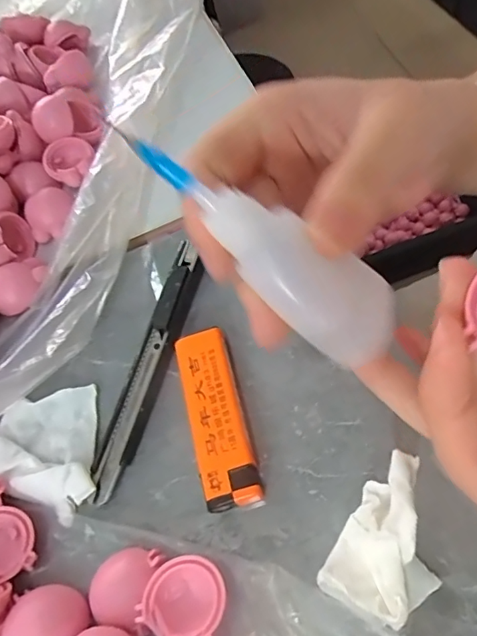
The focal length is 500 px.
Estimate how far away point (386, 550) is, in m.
0.175
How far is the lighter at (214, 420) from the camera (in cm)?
22.0
